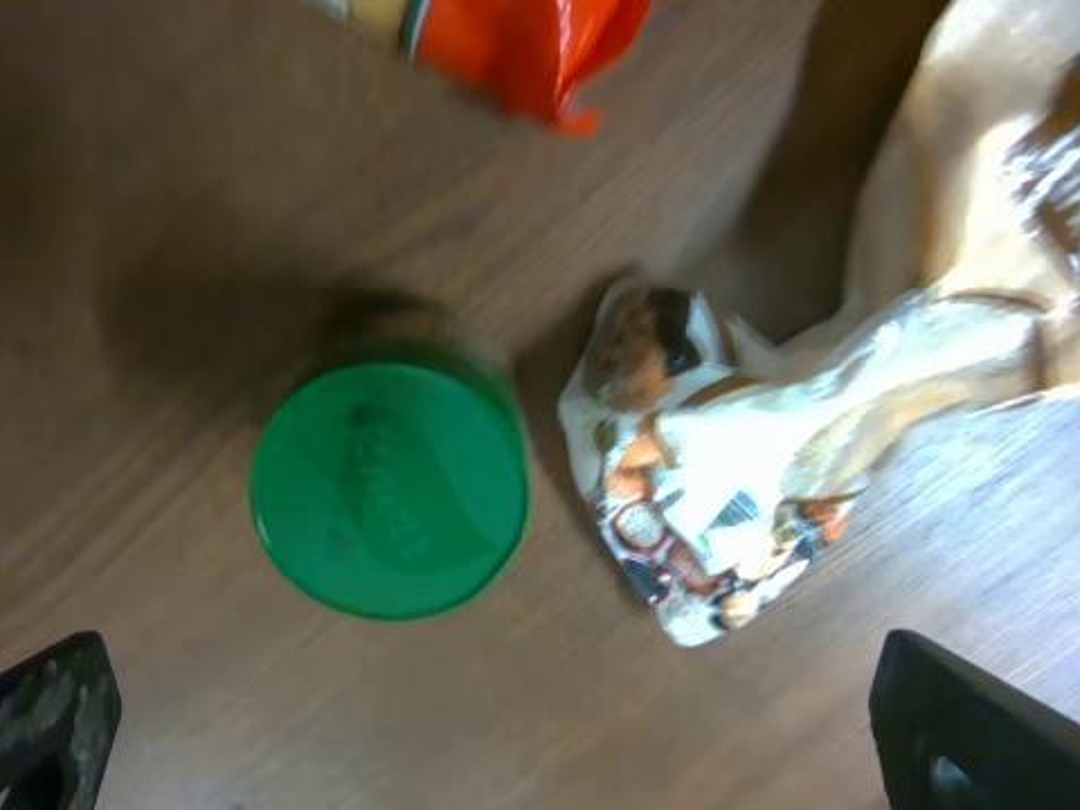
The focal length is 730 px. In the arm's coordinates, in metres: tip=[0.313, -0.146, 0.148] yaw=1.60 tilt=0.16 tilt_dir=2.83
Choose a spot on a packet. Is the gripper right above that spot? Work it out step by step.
Packet: at (734, 430)
Going straight down, the gripper lands at: (483, 463)
Offset right in the image ≈ 0.075 m
Offset up in the image ≈ -0.008 m, ignoring height (the point only appears above the landing spot because of the viewpoint)
Image right, in the arm's axes = (cos(yaw), sin(yaw)) = (cos(1.60), sin(1.60)) = (-0.029, 1.000)
Image up, in the arm's axes = (-sin(yaw), cos(yaw)) = (-1.000, -0.029)
Move = offset right × image right + offset up × image up = 0.075 × (-0.029, 1.000) + (-0.008) × (-1.000, -0.029) = (0.006, 0.075) m
New position = tip + move = (0.313, -0.146) + (0.006, 0.075) = (0.319, -0.071) m
Length of the move = √(0.006² + 0.075²) = 0.075 m
Lined up (within 0.02 m)? 0.075 ≥ 0.02, so no
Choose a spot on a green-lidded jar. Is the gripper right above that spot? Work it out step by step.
Green-lidded jar: at (388, 471)
Going straight down, the gripper lands at: (483, 463)
Offset right in the image ≈ -0.022 m
Offset up in the image ≈ -0.002 m
Image right, in the arm's axes = (cos(yaw), sin(yaw)) = (cos(1.60), sin(1.60)) = (-0.029, 1.000)
Image up, in the arm's axes = (-sin(yaw), cos(yaw)) = (-1.000, -0.029)
Move = offset right × image right + offset up × image up = -0.022 × (-0.029, 1.000) + (-0.002) × (-1.000, -0.029) = (0.003, -0.022) m
New position = tip + move = (0.313, -0.146) + (0.003, -0.022) = (0.316, -0.168) m
Length of the move = √(0.003² + (-0.022)²) = 0.022 m
Lined up (within 0.02 m)? 0.022 ≥ 0.02, so no
